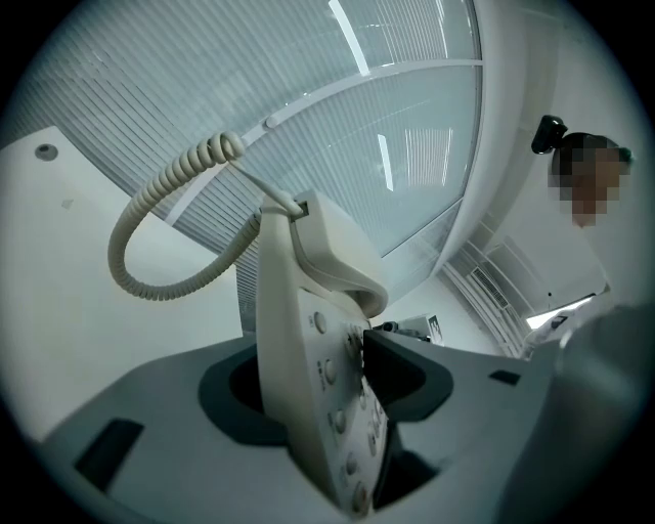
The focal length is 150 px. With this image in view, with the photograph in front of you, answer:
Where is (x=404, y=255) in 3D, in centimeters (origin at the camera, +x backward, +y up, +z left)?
(-133.1, 4.9, -69.2)

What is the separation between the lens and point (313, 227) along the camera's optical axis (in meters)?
0.072

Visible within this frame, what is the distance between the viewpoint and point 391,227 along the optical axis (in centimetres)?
92.0

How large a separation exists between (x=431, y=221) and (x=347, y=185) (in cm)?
89.8

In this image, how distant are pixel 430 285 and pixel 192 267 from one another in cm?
361.1

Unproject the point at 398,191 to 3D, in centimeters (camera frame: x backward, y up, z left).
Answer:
(-73.1, 36.2, -36.4)

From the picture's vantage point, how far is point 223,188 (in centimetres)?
39.3

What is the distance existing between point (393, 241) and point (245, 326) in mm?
1317

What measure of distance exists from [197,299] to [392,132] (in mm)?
857

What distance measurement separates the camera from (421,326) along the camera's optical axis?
204 mm

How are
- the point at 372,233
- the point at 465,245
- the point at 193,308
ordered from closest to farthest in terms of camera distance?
the point at 193,308
the point at 372,233
the point at 465,245

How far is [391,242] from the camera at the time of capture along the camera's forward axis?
1047 mm

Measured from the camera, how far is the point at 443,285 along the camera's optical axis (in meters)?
2.842

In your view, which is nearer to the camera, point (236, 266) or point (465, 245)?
point (236, 266)

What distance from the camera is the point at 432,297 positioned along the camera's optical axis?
2789 mm

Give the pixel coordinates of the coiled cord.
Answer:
(119,244)

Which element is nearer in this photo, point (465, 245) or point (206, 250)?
point (206, 250)

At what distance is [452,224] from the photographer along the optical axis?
54.50 inches
